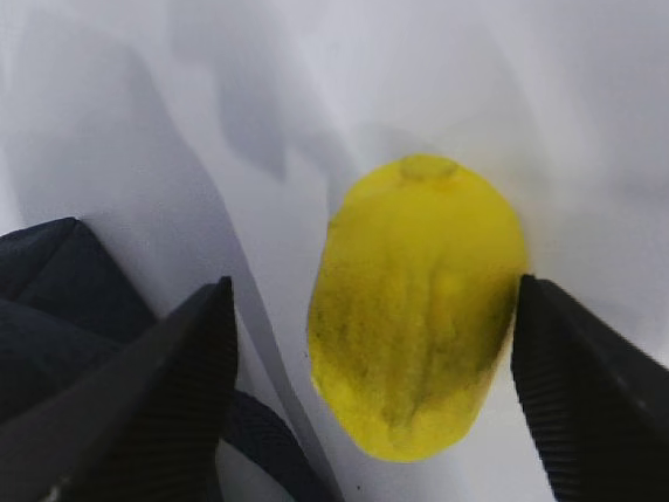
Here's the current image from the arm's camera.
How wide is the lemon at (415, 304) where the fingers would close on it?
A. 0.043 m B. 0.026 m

A

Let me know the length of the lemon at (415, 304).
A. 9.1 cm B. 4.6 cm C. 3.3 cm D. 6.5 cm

D

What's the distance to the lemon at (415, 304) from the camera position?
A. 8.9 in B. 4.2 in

B

